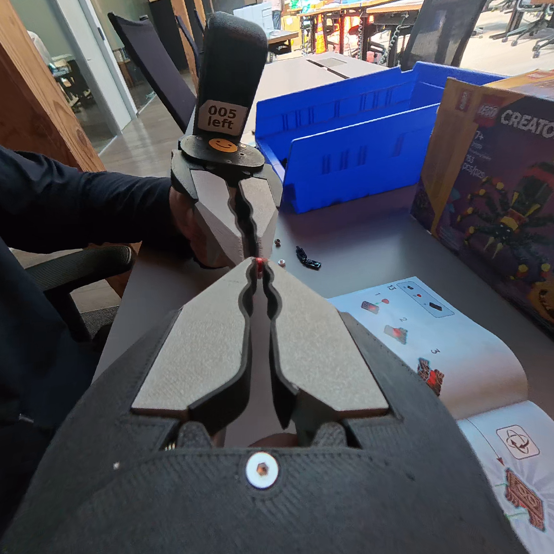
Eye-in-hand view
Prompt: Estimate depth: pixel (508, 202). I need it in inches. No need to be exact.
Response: Approx. 9 inches.

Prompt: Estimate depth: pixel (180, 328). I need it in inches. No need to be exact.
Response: Approx. 3 inches.

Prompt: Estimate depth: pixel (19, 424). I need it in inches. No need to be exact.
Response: Approx. 9 inches.

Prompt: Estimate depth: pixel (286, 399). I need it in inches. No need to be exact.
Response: Approx. 3 inches.

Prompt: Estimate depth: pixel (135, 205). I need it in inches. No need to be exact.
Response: Approx. 13 inches.

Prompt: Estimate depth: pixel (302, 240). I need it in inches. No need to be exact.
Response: Approx. 14 inches.

